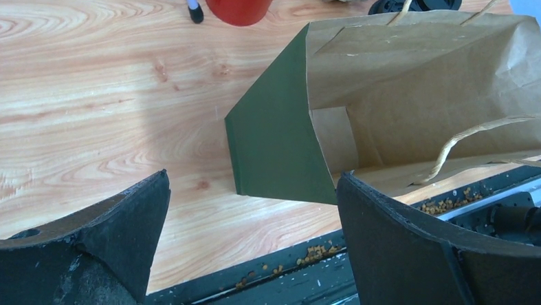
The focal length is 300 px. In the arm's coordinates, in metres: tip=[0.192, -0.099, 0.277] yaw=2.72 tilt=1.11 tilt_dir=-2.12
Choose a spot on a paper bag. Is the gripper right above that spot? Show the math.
Paper bag: at (390, 95)
Where the gripper would land: (200, 193)
Offset right in the image ≈ 0.230 m
Offset up in the image ≈ 0.127 m
Image right, in the arm's axes = (cos(yaw), sin(yaw)) = (cos(2.72), sin(2.72)) = (-0.912, 0.409)
Image up, in the arm's axes = (-sin(yaw), cos(yaw)) = (-0.409, -0.912)
Move = offset right × image right + offset up × image up = 0.230 × (-0.912, 0.409) + 0.127 × (-0.409, -0.912) = (-0.262, -0.022) m
Goal = tip + move = (0.192, -0.099) + (-0.262, -0.022) = (-0.070, -0.121) m
Distance to move = √((-0.262)² + (-0.022)²) = 0.263 m
Lined up (within 0.02 m)? 0.263 ≥ 0.02, so no
